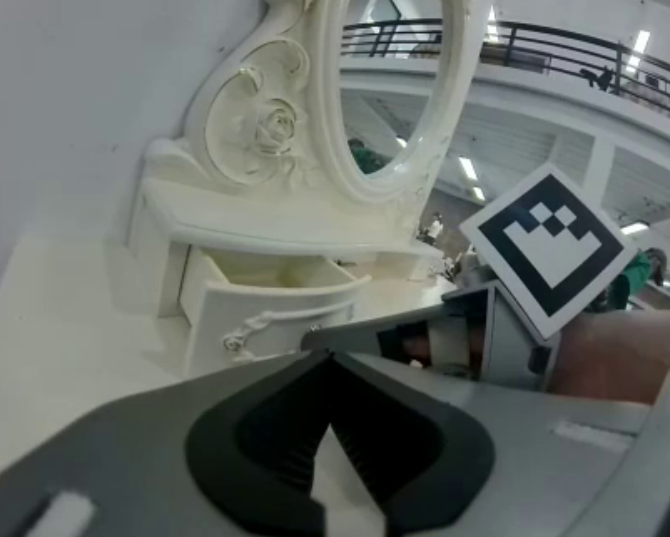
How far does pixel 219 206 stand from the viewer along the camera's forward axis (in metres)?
0.233

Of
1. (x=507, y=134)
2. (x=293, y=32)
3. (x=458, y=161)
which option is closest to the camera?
(x=293, y=32)

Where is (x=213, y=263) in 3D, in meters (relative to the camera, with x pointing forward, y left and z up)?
(0.169, 0.087, 0.002)

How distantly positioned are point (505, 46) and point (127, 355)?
422.9 centimetres

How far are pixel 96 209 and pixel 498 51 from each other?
410.9 cm

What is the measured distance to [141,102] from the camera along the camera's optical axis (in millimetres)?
184

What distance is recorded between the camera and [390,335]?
0.137 meters

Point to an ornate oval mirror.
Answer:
(388, 57)

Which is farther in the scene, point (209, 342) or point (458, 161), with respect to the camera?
point (458, 161)

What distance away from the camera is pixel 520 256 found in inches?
3.76

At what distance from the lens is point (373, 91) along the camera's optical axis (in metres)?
3.195

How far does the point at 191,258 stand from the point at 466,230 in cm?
18.2

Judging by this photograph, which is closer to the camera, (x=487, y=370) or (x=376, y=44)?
(x=487, y=370)

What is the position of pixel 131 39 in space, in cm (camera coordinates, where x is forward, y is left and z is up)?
(14.0, 20.0, 21.4)

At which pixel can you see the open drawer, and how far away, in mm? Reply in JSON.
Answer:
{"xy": [271, 301], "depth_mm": 157}

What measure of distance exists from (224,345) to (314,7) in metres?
0.372

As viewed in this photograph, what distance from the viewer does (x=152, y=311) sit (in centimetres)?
18.9

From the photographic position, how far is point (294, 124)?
291mm

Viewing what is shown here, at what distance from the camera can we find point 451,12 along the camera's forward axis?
0.432 metres
